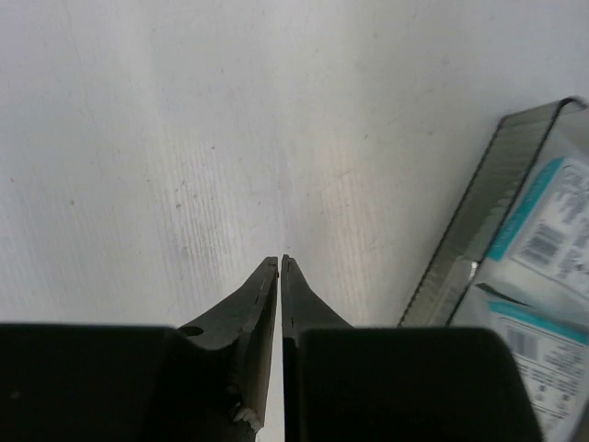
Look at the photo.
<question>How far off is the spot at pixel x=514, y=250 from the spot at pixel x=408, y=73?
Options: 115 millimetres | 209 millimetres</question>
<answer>115 millimetres</answer>
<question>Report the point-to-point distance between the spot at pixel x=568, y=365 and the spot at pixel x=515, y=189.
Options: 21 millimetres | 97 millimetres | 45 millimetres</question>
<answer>97 millimetres</answer>
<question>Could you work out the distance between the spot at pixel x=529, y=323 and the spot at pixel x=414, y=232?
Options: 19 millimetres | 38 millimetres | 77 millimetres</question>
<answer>77 millimetres</answer>
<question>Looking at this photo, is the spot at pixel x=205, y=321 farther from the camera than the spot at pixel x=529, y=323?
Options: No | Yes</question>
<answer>No</answer>
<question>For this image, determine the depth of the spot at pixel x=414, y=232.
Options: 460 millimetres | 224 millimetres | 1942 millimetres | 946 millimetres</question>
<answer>224 millimetres</answer>
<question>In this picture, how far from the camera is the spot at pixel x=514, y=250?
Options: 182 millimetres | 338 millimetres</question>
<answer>182 millimetres</answer>
